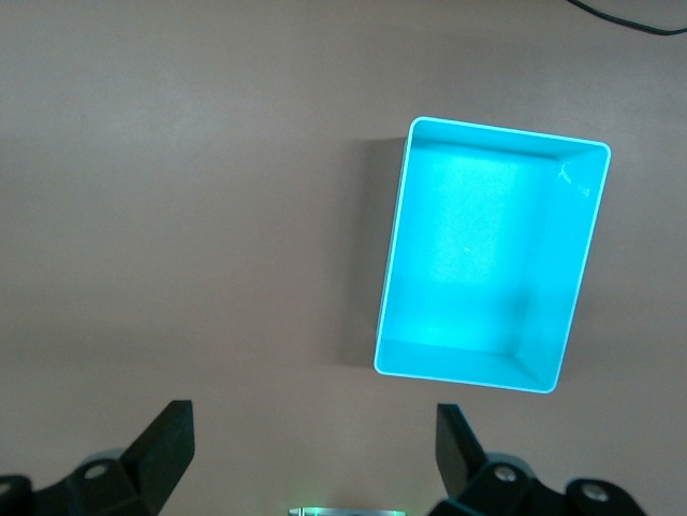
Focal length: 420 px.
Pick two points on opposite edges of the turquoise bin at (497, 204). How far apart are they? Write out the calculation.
Actual size ≈ 32.8 cm
Edges: (472, 383), (511, 129)
Size in the image = √((511 − 472)² + (383 − 129)²) = 257 px
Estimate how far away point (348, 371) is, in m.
0.644
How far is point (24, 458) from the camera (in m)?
0.667
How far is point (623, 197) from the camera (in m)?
0.600
